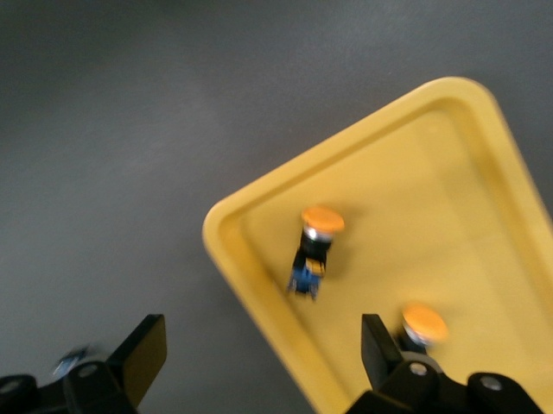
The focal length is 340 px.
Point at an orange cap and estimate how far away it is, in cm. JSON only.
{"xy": [320, 217], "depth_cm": 29.6}
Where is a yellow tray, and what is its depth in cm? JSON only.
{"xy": [427, 180], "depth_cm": 29.0}
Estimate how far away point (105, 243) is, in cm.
38.0
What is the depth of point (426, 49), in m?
0.263
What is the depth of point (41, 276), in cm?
41.5
